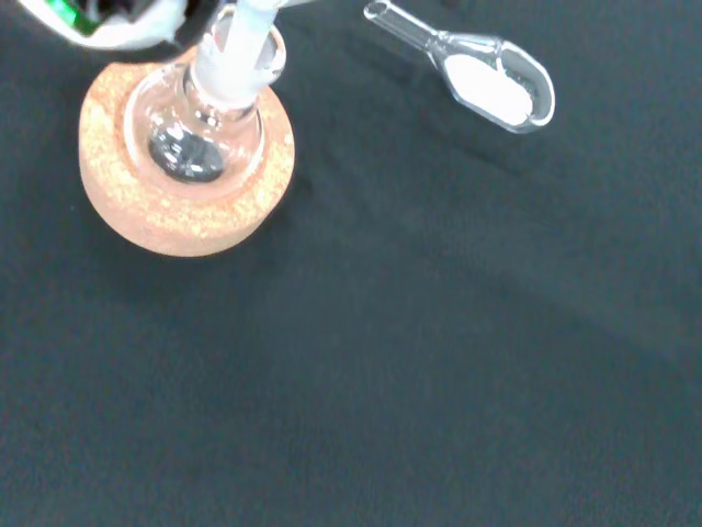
Distance of the point at (x=477, y=29) from the lens? (in inches) Return JSON.
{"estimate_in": 13.9}
Depth of the point at (x=341, y=74) from the viewer? (in inches) Return JSON.
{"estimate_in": 12.4}
Depth reading at the point at (x=564, y=153)? (in inches) Return JSON.
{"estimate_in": 14.0}
Report the depth value at the point at (x=305, y=321). (in inches) Return JSON.
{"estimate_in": 11.0}
the camera and the point at (x=504, y=444) less than 20 in apart? Return JSON.
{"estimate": true}
Give me the depth of the point at (x=47, y=44). (in inches) Return JSON.
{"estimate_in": 10.5}
depth from camera for the point at (x=505, y=264)
(in inches) Return JSON.
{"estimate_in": 12.7}
The point at (x=504, y=444) to the point at (x=477, y=29), how far? (in inches) Return JSON.
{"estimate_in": 8.3}
